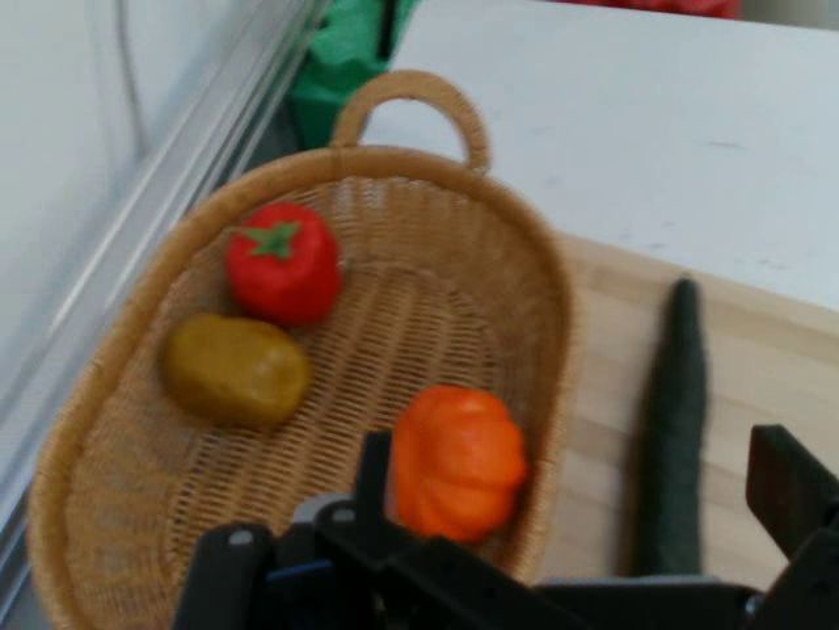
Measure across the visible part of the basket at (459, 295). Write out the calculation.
Actual span ≈ 27.4 cm
Opposite edges: (82, 375), (578, 311)
Span in pixels = √((578 - 82)² + (375 - 311)²) = 500 px
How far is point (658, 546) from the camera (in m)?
0.411
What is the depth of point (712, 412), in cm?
48.4
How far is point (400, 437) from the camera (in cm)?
42.4
